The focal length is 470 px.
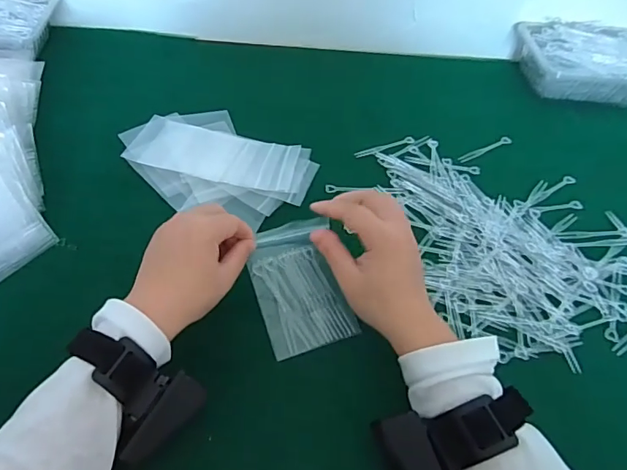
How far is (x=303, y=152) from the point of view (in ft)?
1.804

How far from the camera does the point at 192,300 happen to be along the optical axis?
0.347m

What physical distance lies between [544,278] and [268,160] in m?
0.300

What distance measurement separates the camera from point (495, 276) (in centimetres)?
49.1

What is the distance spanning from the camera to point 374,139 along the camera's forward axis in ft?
2.134

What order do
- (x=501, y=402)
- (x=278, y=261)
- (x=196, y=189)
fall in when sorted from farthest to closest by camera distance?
(x=196, y=189) → (x=278, y=261) → (x=501, y=402)

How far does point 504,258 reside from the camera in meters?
0.507

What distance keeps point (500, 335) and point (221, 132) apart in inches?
14.11

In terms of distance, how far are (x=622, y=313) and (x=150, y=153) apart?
1.633 ft

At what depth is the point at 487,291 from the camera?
0.481 meters

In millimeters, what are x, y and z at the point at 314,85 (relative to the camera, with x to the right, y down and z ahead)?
(-2, -218, 683)

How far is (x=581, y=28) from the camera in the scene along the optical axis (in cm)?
70.2

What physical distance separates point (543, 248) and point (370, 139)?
0.804 feet

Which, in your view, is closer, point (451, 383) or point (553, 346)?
point (451, 383)

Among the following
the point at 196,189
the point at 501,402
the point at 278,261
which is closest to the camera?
the point at 501,402

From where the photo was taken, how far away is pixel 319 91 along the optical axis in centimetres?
68.2

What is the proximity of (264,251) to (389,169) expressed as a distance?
0.209m

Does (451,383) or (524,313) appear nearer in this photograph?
(451,383)

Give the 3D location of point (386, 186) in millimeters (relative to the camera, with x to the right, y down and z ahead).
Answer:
(79, -56, 550)

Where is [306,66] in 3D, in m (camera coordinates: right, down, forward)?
(-0.013, -0.253, 0.698)

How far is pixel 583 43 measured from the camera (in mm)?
672

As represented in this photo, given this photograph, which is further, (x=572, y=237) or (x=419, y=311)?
(x=572, y=237)

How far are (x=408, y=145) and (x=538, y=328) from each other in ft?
0.814
